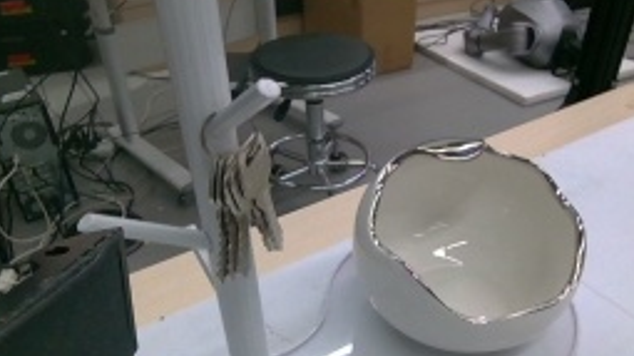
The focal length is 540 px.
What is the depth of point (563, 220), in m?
0.326
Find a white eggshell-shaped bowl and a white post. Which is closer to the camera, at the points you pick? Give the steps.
White eggshell-shaped bowl: at (468, 227), depth ~ 37.7 cm
White post: at (242, 319), depth ~ 25.9 cm
Depths: 25.9 < 37.7
Closer: white post
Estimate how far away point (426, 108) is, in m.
2.146
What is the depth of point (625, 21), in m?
1.270
